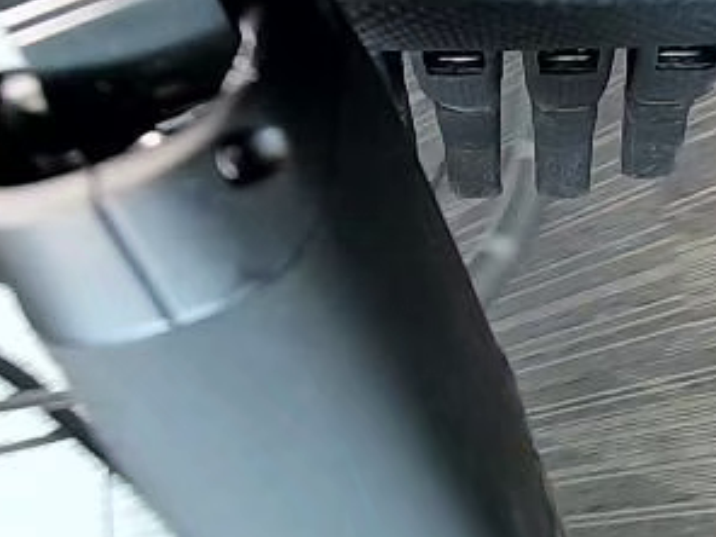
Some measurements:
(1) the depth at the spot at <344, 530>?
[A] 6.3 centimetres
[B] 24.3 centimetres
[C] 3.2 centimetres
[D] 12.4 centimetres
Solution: A
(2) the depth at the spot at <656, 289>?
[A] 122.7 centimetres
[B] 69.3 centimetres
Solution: B
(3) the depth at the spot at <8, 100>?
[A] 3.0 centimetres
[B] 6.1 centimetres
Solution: B
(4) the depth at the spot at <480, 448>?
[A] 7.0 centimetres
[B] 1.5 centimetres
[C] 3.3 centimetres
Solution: A
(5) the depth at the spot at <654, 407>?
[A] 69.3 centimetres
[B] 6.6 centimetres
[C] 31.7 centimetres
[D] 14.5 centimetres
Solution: A
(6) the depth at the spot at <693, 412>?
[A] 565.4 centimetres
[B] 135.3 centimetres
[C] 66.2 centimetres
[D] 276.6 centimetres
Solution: C
